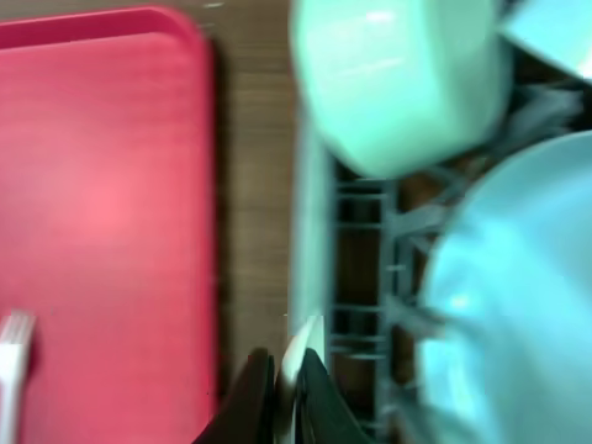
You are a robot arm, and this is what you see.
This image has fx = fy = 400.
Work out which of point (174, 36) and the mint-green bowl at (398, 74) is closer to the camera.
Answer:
The mint-green bowl at (398, 74)
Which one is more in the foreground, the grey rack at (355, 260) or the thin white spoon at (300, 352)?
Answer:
The thin white spoon
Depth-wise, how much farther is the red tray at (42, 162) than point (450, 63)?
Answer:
145 mm
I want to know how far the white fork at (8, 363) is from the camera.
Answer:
282 mm
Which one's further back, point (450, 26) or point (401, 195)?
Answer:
Point (401, 195)
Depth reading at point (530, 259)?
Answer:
192 mm
